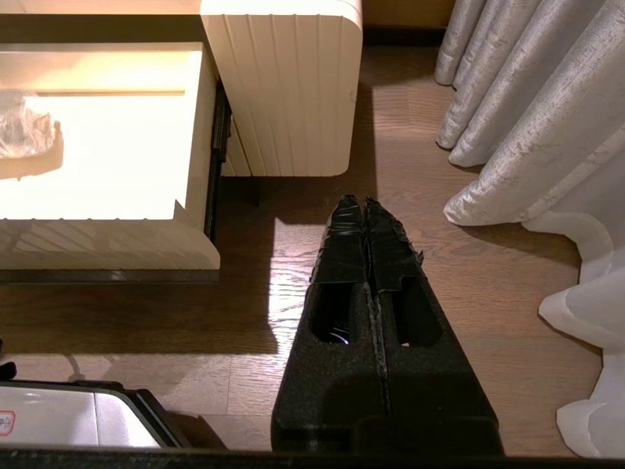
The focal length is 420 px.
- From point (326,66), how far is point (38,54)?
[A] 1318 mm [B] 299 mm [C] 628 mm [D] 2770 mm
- [B]
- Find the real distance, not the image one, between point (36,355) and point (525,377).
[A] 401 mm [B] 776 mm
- [B]
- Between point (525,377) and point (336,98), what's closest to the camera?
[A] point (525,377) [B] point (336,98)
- [B]
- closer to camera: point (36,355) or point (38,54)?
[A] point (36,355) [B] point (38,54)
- [B]
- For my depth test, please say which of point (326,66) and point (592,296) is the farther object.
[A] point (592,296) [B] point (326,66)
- [A]
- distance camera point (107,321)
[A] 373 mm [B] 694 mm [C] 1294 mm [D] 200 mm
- [B]
